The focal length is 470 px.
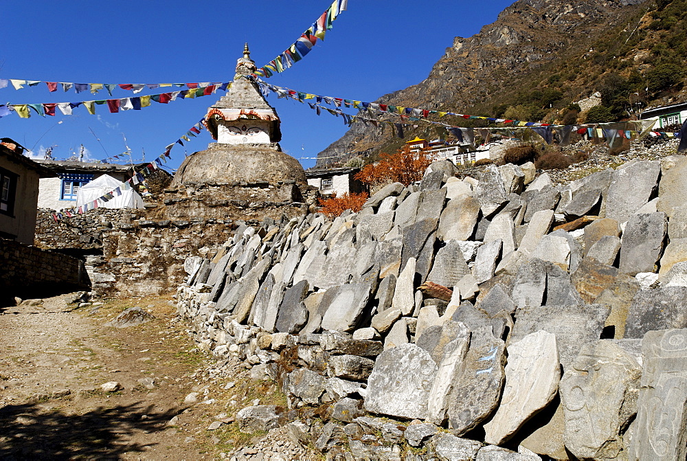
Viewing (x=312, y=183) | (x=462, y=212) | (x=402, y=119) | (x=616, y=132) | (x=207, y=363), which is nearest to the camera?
(x=462, y=212)

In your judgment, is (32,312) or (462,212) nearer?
(462,212)

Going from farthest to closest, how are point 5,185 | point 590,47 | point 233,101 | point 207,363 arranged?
point 590,47
point 233,101
point 5,185
point 207,363

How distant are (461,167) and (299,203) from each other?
36.1ft

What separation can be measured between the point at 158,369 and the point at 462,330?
16.7 feet

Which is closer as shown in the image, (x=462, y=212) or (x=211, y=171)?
(x=462, y=212)

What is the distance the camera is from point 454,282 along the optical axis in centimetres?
462

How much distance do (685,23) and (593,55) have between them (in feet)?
36.0

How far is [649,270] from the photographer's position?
3.59 metres

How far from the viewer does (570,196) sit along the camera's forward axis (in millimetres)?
5160

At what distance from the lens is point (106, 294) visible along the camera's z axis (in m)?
11.8

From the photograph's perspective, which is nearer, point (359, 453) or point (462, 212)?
point (359, 453)

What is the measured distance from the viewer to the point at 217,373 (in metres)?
6.33

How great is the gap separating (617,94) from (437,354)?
1898 inches

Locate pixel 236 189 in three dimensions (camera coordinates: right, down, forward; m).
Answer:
(-3.42, -1.30, 14.93)

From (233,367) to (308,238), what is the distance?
2346 mm

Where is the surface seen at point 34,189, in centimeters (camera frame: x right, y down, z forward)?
(-1183, -158, 1784)

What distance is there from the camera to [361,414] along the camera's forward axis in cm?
389

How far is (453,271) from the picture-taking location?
4684 mm

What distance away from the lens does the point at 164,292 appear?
1198cm

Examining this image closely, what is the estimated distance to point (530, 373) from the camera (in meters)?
3.01

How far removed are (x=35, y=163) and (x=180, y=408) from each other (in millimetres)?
16320

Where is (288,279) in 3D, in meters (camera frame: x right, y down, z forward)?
(-0.77, 0.69, 6.55)
